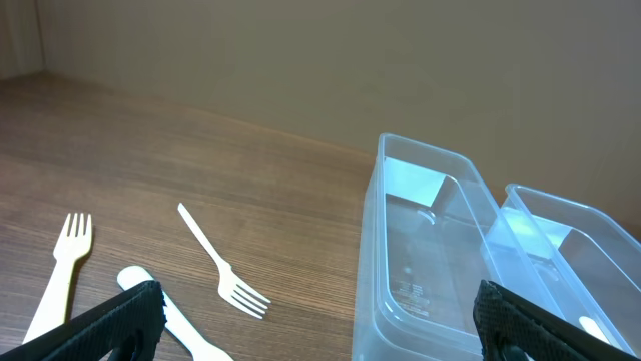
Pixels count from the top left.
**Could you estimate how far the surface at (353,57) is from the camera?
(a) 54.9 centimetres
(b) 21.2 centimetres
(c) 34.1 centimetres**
a

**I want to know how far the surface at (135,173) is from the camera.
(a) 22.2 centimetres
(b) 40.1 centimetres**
b

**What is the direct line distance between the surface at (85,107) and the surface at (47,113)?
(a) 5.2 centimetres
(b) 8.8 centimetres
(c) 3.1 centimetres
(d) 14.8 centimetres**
a

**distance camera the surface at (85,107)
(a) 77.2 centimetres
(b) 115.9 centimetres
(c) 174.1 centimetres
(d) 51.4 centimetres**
d

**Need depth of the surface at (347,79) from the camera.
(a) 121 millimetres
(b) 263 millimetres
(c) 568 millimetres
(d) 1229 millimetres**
c

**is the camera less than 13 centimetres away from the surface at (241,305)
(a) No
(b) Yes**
a

